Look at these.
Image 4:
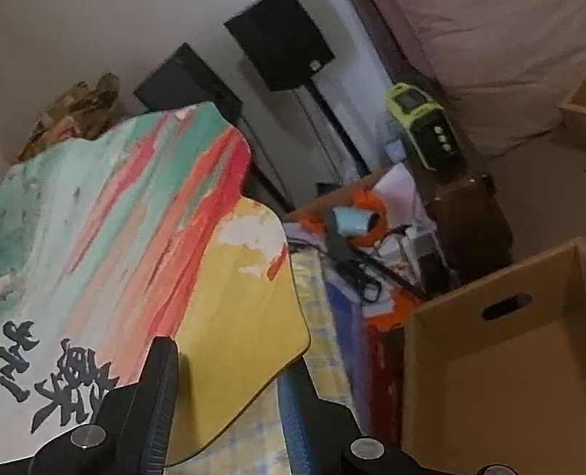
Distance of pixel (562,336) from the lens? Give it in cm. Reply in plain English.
48.2 centimetres from the camera.
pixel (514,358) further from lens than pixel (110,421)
Yep.
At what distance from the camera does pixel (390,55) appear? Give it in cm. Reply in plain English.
Around 109.4 centimetres.
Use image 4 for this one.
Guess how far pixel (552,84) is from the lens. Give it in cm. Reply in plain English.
74.9 centimetres from the camera.
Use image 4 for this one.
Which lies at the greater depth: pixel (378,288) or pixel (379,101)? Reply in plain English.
Pixel (379,101) is further.
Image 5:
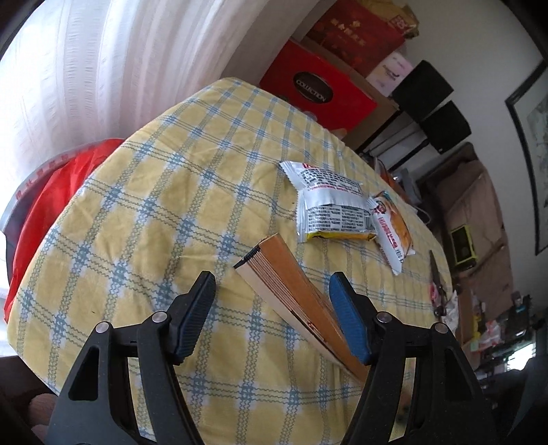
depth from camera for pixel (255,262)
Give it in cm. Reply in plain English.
I'd say 12.2 centimetres.
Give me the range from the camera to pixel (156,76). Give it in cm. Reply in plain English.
It's roughly 21.7 centimetres from the lens.
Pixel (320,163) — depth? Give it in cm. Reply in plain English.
24.1 centimetres or so.
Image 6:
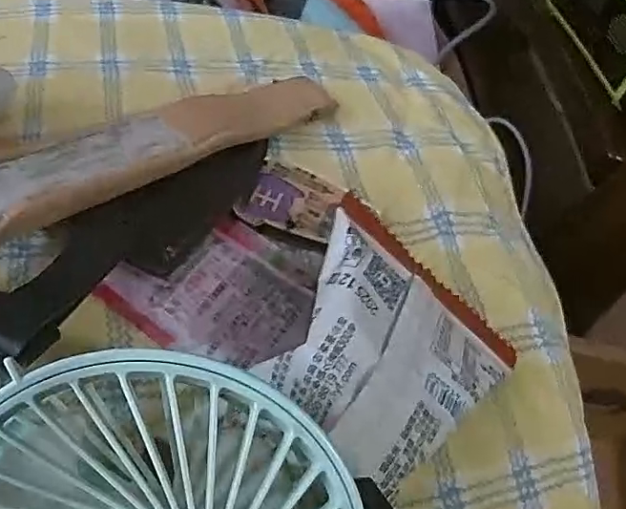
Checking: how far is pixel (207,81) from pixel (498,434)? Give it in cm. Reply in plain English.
Around 17.0 centimetres, point to point.
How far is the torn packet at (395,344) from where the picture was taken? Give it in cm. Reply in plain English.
About 14.1 centimetres.
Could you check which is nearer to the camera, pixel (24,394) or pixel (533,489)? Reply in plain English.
Pixel (24,394) is nearer the lens.
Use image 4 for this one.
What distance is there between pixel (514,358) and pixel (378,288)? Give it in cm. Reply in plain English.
31.9 centimetres
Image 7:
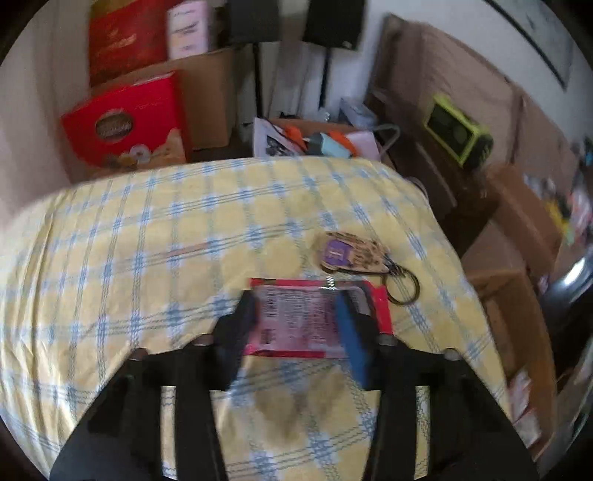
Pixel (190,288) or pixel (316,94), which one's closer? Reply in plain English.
Pixel (190,288) is closer to the camera.
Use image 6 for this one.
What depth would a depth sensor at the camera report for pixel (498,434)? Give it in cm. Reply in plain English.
The camera is 17.1 centimetres from pixel (498,434).
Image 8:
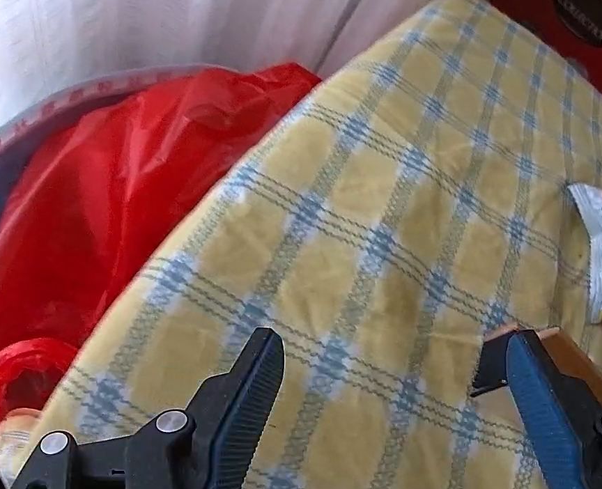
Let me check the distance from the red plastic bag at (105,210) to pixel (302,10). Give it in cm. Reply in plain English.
About 21.7 centimetres apart.
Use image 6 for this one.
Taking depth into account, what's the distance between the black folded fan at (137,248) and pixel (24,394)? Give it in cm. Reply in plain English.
It comes to 6.6 centimetres.
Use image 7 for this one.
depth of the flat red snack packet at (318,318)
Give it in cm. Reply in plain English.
Approximately 11.9 centimetres.
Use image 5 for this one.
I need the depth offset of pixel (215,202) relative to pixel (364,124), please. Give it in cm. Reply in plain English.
-44.3 centimetres, approximately.
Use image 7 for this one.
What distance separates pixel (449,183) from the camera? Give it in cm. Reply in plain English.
32.9 centimetres from the camera.
